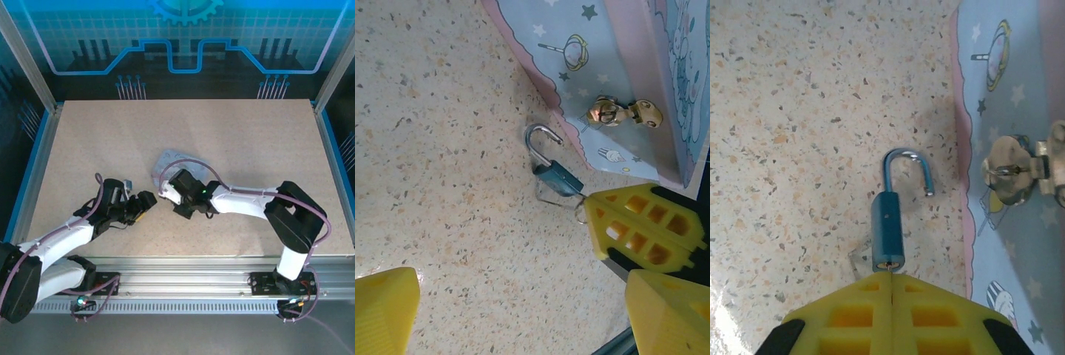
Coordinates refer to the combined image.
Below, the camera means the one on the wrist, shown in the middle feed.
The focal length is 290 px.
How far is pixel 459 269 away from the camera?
15.4 centimetres

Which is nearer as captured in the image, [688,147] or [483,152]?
[483,152]

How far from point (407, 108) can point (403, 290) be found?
7.3 centimetres

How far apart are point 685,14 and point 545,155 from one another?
106 mm

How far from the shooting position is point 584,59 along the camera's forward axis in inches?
5.42

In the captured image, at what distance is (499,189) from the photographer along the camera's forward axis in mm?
168

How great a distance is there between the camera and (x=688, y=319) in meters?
0.06

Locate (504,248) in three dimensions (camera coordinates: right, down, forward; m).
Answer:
(-0.018, 0.044, 0.181)

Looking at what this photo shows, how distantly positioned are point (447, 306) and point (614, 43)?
0.15 m

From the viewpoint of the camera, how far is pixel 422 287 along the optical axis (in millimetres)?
138

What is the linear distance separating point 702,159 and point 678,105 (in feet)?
1.86

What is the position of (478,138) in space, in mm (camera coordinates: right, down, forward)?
(-28, -20, 149)

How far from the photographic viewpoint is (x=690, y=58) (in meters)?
0.15

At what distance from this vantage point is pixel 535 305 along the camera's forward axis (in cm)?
22.2

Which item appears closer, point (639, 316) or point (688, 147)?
point (639, 316)

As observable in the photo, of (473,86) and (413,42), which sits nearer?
(413,42)

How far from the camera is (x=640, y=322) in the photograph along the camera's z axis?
0.09 m
